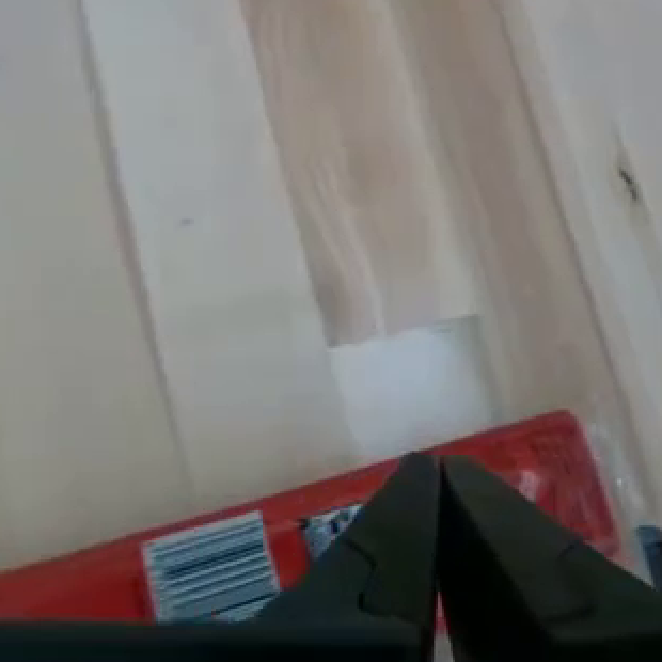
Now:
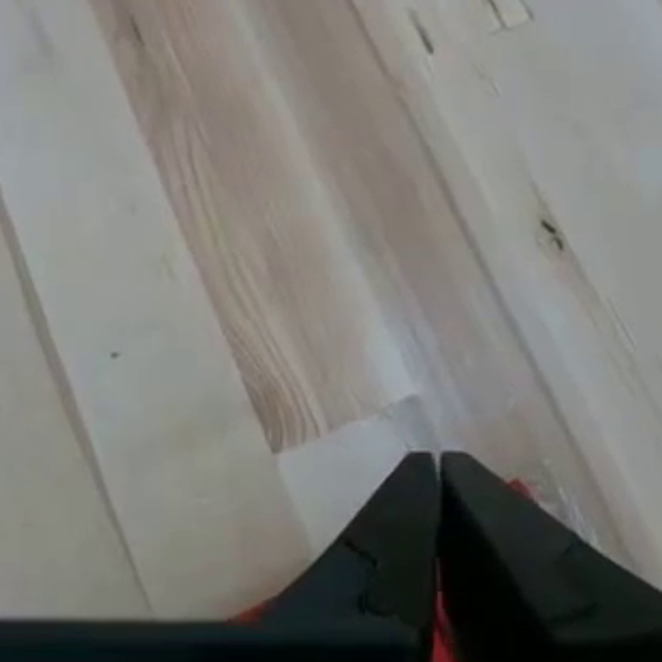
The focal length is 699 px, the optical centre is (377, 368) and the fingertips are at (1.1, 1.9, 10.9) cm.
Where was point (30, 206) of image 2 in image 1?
[120, 58]
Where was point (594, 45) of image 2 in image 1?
out of view
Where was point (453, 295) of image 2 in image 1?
[525, 224]
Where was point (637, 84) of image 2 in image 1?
out of view
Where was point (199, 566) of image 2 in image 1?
[245, 449]
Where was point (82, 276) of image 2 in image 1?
[162, 137]
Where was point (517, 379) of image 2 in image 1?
[574, 315]
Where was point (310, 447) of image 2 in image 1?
[366, 347]
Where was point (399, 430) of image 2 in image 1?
[455, 346]
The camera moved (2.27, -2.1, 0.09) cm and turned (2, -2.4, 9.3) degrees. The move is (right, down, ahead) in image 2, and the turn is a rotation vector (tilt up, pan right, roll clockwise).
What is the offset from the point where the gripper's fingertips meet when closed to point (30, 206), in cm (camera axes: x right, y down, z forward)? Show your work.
In image 1: (120, 58)
Lens distortion: small
Corrected for the turn = (120, 58) rotated by (-2, 2.4, -9.3) degrees = (113, 133)
Shift in x = 113 - 30 = 83 px
Pixels from centre = 113 - 377 = -264 px
Depth = (focal length · move right - pixels from centre · move ahead) / shift = (699 · 2.27 - (-264) · 0.09) / 83 = (1586.73 - (-23.76)) / 83 = 1610.49 / 83 = 19.4 cm
Right of the camera = (x - centre x) · depth / focal length = (30 - 377) · 19.4 / 699 = -9.6 cm
Down from the camera = (y - centre y) · depth / focal length = (206 - 368) · 19.4 / 699 = -4.5 cm
Offset = (right, down, depth) - fingertips = (-9.6, -4.5, 19.4) - (1.1, 1.9, 10.9) = (-10.7, -6.4, 8.5) cm
Between the fingers? no
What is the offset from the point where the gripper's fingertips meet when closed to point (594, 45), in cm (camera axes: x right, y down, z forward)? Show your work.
In image 1: out of view, so can't triangulate
Depth ≈ 22.5 cm
Right of the camera ≈ 7.1 cm
Down from the camera ≈ -10.5 cm
Offset = (right, down, depth) - fingertips = (7.1, -10.5, 22.5) - (1.1, 1.9, 10.9) = (6.0, -12.4, 11.6) cm
Between the fingers? no
